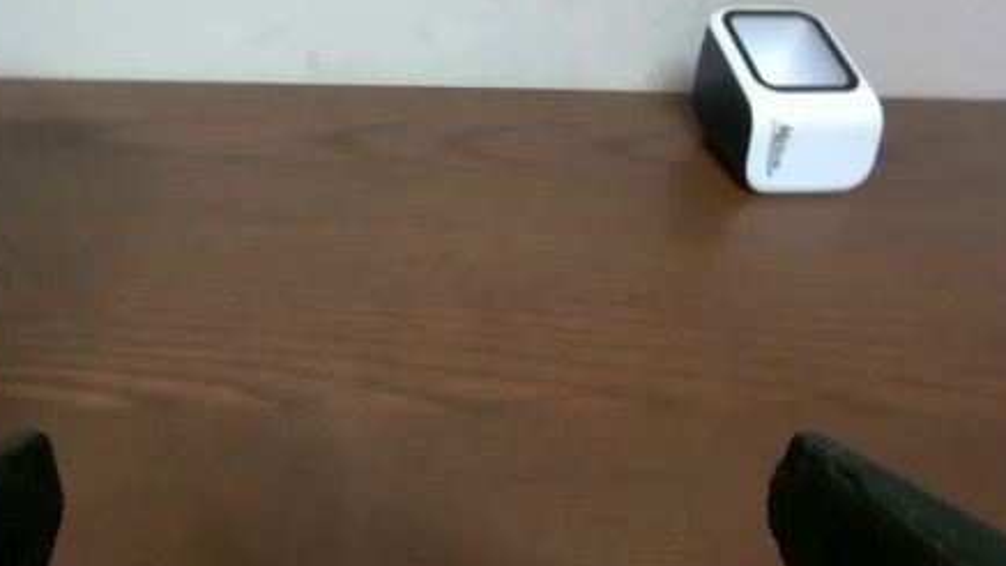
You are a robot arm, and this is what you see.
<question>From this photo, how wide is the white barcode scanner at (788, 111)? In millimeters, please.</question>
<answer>Looks like 116 mm.</answer>
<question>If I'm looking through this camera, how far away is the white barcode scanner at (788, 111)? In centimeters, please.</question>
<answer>Around 45.2 cm.</answer>
